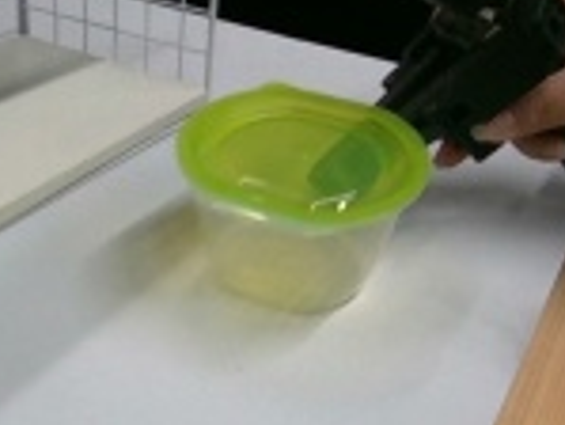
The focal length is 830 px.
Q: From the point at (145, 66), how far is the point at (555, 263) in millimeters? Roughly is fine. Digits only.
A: 308
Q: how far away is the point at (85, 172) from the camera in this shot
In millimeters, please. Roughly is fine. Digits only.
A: 423
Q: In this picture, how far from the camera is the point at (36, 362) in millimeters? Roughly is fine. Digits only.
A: 303
